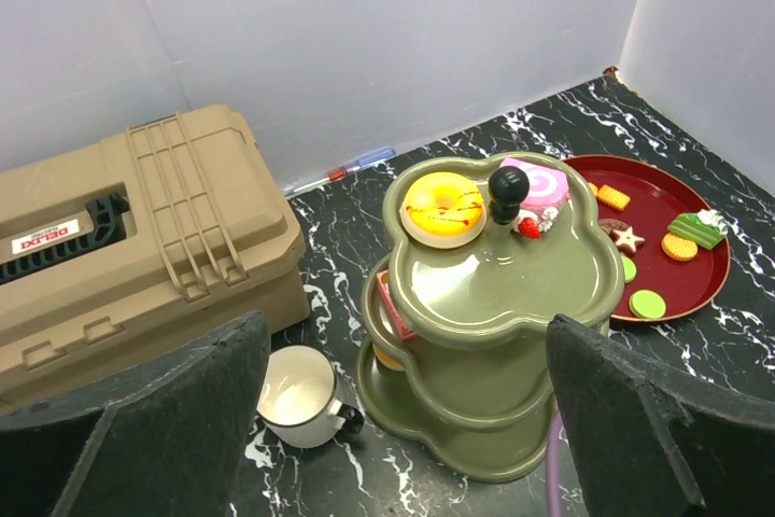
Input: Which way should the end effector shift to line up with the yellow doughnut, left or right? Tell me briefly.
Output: It's right for the yellow doughnut.
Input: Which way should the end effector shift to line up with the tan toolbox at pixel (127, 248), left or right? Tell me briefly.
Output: It's left for the tan toolbox.
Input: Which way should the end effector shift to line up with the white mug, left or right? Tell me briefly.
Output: It's left for the white mug.
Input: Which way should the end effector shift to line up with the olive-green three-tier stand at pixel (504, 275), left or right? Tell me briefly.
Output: It's right for the olive-green three-tier stand.
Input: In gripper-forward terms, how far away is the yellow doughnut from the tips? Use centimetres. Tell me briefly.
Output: Close to 18.7 centimeters.
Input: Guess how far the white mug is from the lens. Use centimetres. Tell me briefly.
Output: The depth is 46.1 centimeters.
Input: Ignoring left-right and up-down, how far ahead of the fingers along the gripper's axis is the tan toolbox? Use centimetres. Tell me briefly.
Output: 19.2 centimeters.
